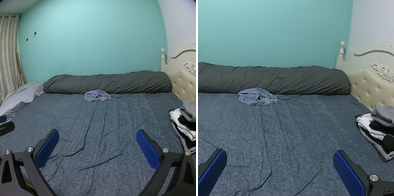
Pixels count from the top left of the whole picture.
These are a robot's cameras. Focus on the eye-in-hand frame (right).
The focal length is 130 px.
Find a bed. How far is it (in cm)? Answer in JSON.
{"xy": [258, 136], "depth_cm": 66.2}
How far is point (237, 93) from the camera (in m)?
1.02
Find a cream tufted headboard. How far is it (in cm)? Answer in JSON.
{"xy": [385, 81], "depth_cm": 76.9}
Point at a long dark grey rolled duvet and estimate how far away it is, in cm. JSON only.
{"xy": [258, 81], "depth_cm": 106.3}
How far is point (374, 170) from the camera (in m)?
0.47
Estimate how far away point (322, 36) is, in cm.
122.4
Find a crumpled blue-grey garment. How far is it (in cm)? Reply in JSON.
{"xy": [257, 99], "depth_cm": 97.4}
